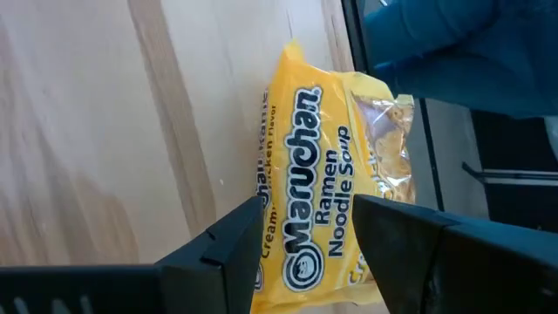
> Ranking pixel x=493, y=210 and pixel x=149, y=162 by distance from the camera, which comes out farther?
Pixel x=493, y=210
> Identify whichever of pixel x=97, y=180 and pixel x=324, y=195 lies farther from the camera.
Pixel x=324, y=195
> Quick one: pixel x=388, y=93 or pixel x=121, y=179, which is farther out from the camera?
Pixel x=388, y=93
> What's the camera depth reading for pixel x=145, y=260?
Around 5 in
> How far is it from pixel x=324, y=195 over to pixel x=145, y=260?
Around 3 in
